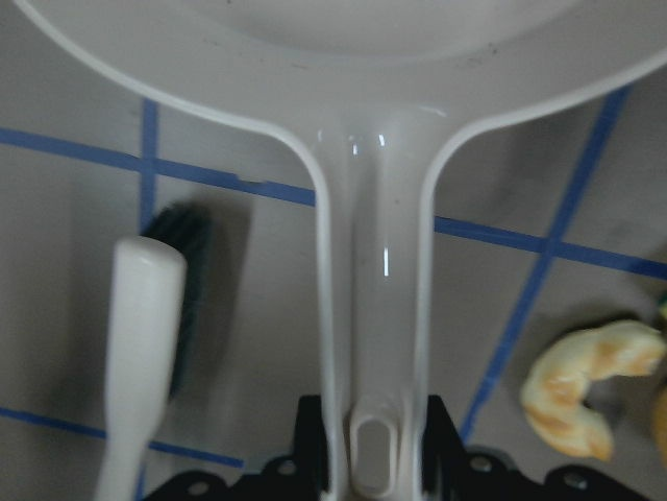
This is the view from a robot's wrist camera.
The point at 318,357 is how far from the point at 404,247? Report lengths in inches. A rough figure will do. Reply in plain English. The segment joining the point at 404,247 and the point at 318,357 has a length of 9 in.
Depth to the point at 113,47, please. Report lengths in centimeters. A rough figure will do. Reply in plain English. The point at 113,47 sits 12 cm from the camera.
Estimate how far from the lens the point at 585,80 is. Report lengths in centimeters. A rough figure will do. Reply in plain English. The estimated depth of the point at 585,80 from the camera is 13 cm.
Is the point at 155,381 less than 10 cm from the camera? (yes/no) no
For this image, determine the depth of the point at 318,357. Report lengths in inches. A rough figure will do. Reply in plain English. The point at 318,357 is at a depth of 13 in.
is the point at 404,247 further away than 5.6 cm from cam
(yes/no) yes
